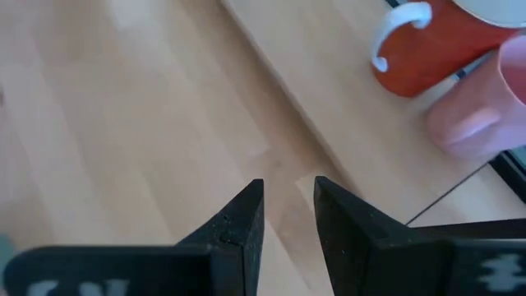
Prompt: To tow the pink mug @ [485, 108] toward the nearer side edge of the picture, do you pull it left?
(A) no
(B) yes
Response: A

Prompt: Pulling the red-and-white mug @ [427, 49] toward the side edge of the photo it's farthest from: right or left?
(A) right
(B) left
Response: B

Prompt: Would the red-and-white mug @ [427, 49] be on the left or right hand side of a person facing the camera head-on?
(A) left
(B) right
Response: A

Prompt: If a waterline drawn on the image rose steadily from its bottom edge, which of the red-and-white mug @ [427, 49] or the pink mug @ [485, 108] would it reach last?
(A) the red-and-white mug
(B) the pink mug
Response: A

